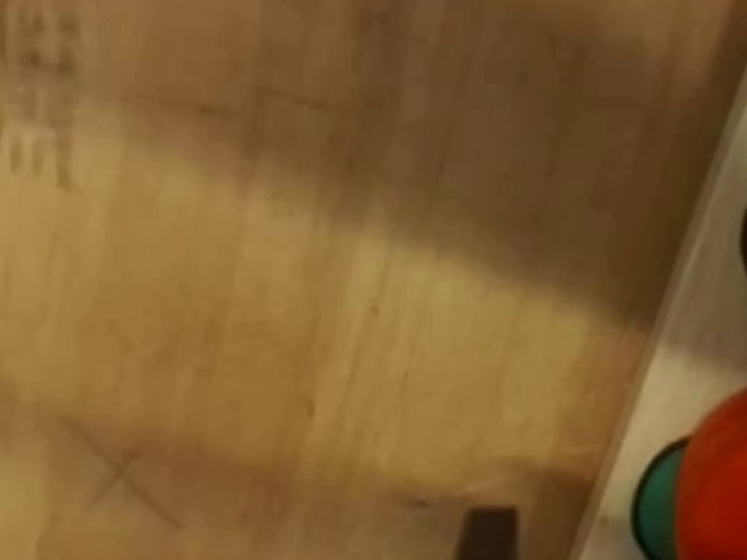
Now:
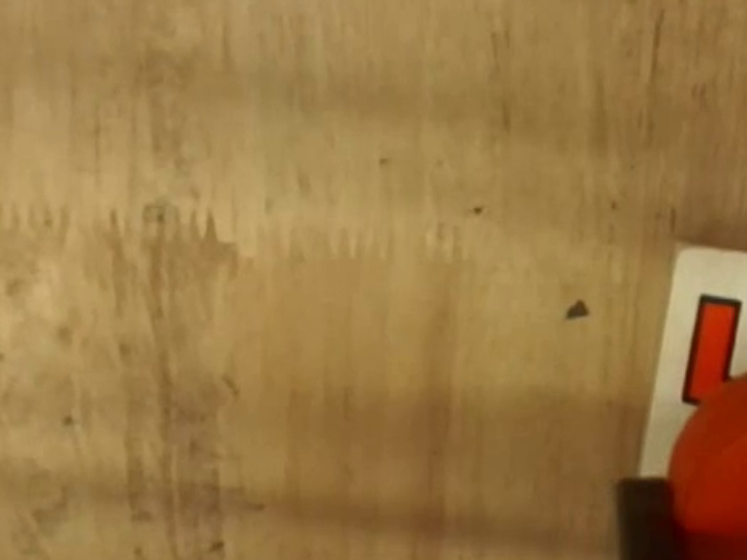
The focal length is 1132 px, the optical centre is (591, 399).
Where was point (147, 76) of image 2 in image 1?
out of view
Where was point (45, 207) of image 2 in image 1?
out of view
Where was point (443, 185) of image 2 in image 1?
out of view
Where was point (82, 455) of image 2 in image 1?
out of view
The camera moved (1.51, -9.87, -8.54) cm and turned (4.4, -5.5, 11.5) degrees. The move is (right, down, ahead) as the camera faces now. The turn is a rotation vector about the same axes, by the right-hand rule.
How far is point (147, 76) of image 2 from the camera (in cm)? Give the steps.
Same point in image 1: out of view, so can't triangulate
Depth by eye ≈ 21.6 cm
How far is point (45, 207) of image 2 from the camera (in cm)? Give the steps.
Same point in image 1: out of view, so can't triangulate
Depth by eye ≈ 22.2 cm
